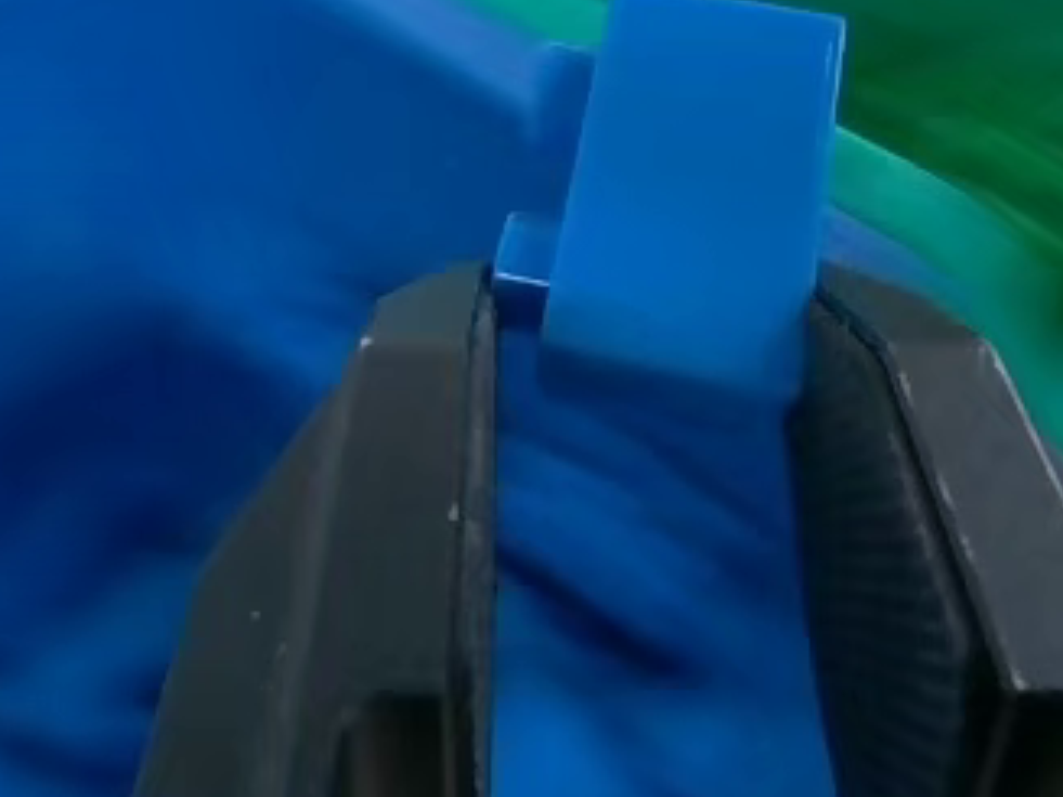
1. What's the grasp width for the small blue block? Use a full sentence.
The width of the small blue block is 18 millimeters.
